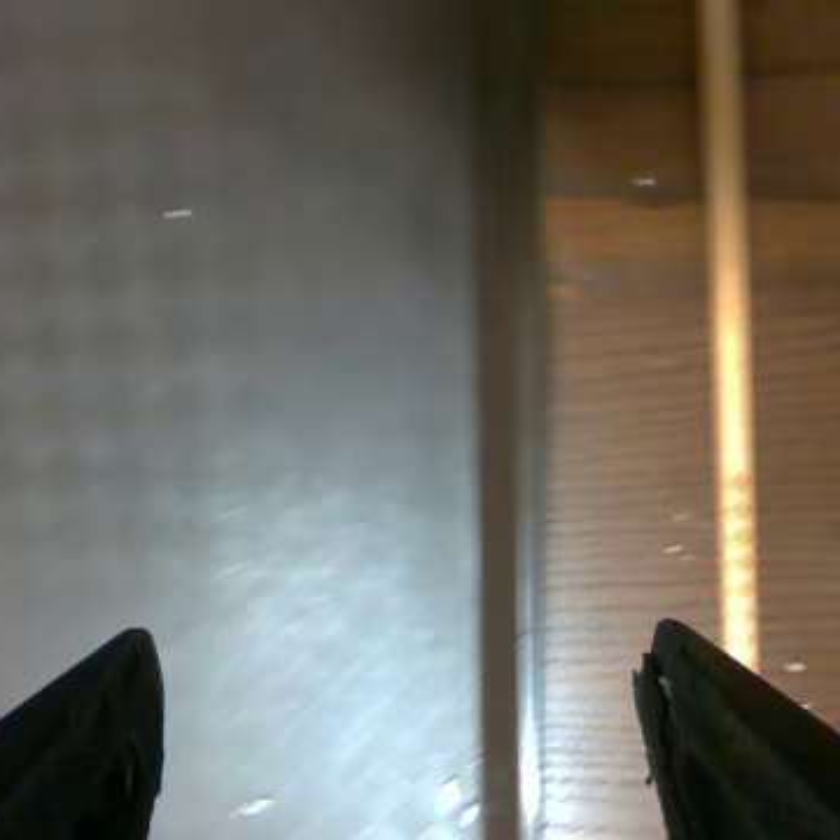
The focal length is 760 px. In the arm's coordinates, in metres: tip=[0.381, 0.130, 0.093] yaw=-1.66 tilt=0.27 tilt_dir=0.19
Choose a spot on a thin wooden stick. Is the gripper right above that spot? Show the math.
Thin wooden stick: pixel (719, 68)
Where the gripper would land: (422, 484)
Error right in the picture ≈ 0.066 m
Error up in the picture ≈ 0.099 m
Picture right, in the arm's axes = (cos(yaw), sin(yaw)) = (cos(-1.66), sin(-1.66)) = (-0.089, -0.996)
Picture up, in the arm's axes = (-sin(yaw), cos(yaw)) = (0.996, -0.089)
Move = error right * picture right + error up * picture up = 0.066 * (-0.089, -0.996) + 0.099 * (0.996, -0.089) = (0.093, -0.075) m
Target = tip + move = (0.381, 0.130) + (0.093, -0.075) = (0.474, 0.055) m
Distance to move = sqrt(0.093^2 + (-0.075)^2) = 0.119 m
Lined up (within 0.02 m)? 0.119 >= 0.02, so no
